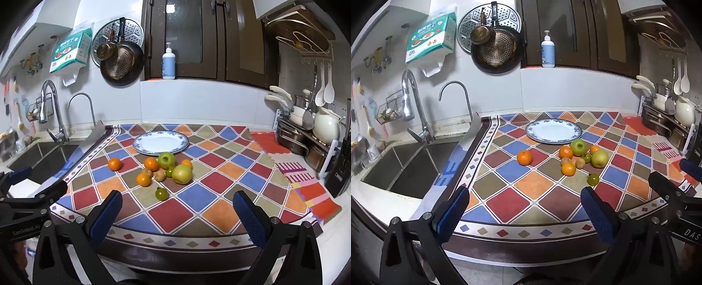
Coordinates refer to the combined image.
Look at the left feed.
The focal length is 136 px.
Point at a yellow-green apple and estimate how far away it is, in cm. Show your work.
Position in the image: (181, 173)
Edge pixels: (171, 174), (192, 174)
Apparent size = 192 - 171 = 21 px
Actual size ≈ 5.1 cm
Depth = focal length * actual size / apparent size = 136 * 5.1 / 21 = 33.0 cm
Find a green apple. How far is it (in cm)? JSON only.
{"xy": [166, 159], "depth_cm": 37.4}
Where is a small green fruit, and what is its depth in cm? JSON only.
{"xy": [162, 194], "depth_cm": 28.1}
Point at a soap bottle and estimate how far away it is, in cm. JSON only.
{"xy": [168, 64], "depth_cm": 52.0}
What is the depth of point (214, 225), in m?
0.229
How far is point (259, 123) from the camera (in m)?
0.634
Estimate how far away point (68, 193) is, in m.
0.272
